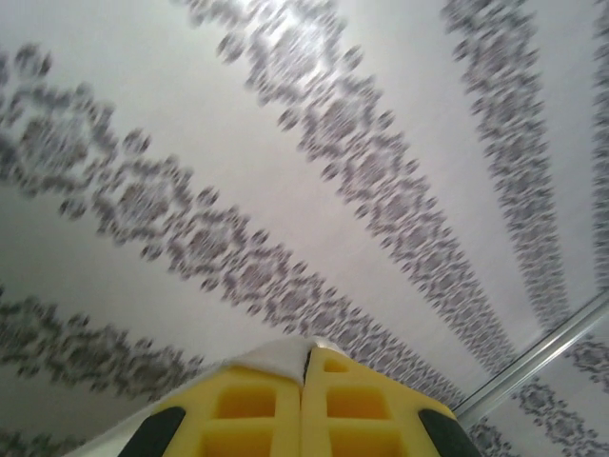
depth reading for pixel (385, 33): 24.5cm
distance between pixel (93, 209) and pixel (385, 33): 21.9cm
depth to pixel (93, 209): 23.0cm
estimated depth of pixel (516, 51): 30.2cm
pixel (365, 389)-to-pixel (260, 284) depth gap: 26.1cm
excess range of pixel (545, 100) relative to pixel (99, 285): 9.1cm
